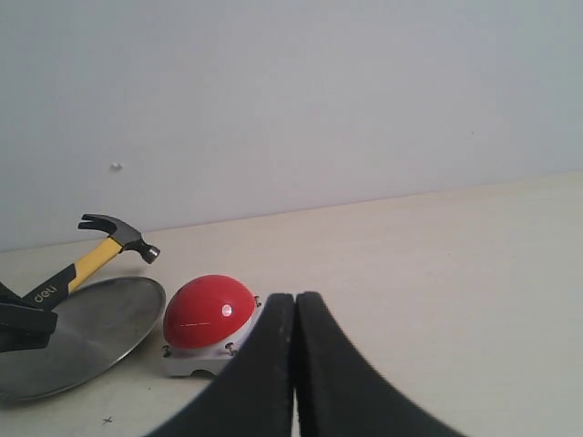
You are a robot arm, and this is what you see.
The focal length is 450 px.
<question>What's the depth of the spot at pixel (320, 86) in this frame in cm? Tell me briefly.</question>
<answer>63.1 cm.</answer>
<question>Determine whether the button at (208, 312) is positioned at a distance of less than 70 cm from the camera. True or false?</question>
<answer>true</answer>
